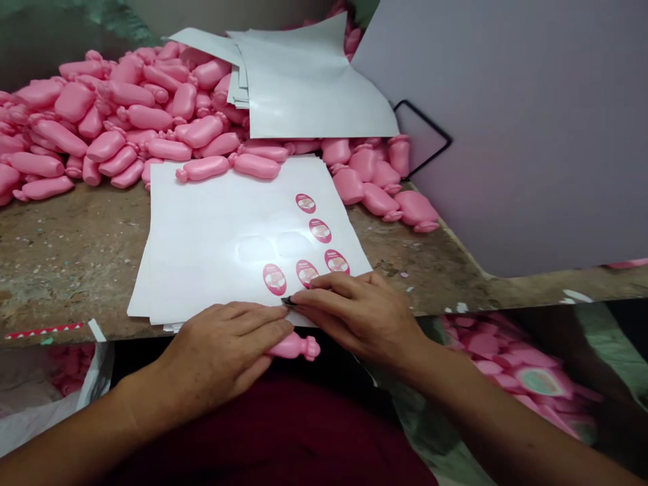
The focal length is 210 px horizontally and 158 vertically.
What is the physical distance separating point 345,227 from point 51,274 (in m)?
0.40

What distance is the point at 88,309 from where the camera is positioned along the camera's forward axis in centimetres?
16.1

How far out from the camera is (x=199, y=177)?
0.28 meters

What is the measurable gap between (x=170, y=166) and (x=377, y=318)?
1.229 feet

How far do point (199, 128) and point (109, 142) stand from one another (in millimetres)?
144

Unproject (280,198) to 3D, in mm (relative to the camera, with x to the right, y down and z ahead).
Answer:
(-60, -86, 315)

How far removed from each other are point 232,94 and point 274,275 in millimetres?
372

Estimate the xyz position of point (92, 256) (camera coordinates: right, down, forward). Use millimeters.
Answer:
(-298, 25, 188)

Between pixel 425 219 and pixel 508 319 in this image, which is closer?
pixel 425 219

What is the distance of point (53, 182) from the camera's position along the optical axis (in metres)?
0.19

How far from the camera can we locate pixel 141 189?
265 mm

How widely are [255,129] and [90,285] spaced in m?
0.39

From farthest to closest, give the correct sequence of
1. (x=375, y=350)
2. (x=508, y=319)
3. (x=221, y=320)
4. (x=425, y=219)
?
(x=508, y=319)
(x=425, y=219)
(x=375, y=350)
(x=221, y=320)

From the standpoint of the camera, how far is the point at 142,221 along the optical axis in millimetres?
240

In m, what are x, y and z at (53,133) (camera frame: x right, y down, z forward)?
(-0.375, -0.221, 0.178)

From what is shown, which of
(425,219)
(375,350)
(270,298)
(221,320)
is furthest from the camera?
(425,219)

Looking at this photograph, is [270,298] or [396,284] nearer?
[270,298]

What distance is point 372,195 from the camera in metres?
0.38

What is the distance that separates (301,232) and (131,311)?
23.9cm

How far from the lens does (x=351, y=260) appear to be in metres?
0.30

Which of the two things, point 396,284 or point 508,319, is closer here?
point 396,284

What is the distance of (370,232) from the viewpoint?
1.185 ft

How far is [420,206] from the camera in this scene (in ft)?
1.29
